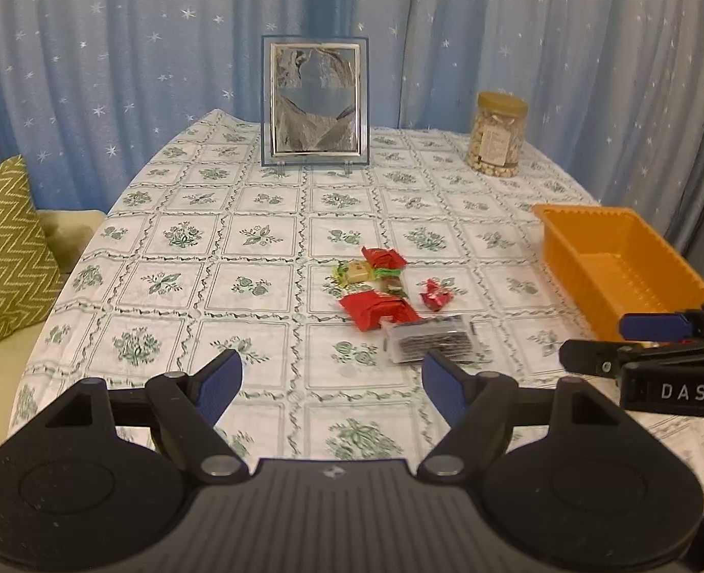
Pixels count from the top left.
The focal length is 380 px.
the blue star-print curtain @ (87, 42) camera range (centimetres): 58
straight-line distance the surface at (42, 317) to the blue star-print curtain @ (87, 42) (centimetres): 65
the surface at (640, 136) distance from lens (centimetres): 92
the surface at (326, 281) z distance from camera (centimetres): 40
